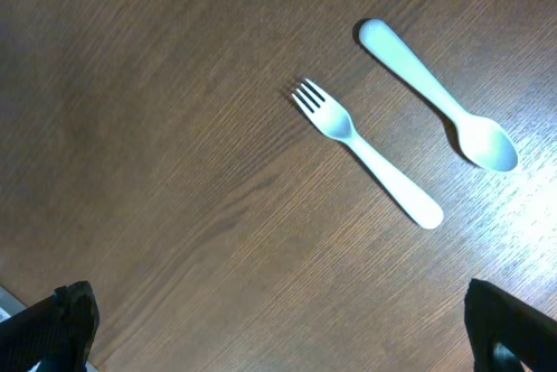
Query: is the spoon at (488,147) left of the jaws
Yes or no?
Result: No
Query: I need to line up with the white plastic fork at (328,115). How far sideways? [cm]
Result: Laterally, the white plastic fork at (328,115) lies away from the gripper tips by 4.4 cm to the right.
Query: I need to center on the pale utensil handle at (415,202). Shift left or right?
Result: With respect to the fingers, the pale utensil handle at (415,202) is located on the right.
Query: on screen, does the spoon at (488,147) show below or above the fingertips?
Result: In the frame, the spoon at (488,147) is above the fingertips.
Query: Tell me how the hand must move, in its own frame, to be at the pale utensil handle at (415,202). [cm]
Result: Using the gripper's own axes, the move from the fingertips to the pale utensil handle at (415,202) is 11.6 cm to the right, 7.6 cm down and 18.7 cm forward.
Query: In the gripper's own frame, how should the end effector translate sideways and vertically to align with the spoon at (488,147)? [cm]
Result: In the tool frame, pointing the fingers straight at the spoon at (488,147) calls for a shift of 16.9 cm to the right and 3.1 cm down.
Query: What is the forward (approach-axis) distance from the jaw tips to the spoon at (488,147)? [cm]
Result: For the fingertips to be even with the spoon at (488,147), the arm must advance 19.5 cm.
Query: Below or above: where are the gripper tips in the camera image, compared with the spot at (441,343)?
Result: The gripper tips appear above the spot at (441,343) in the camera image.
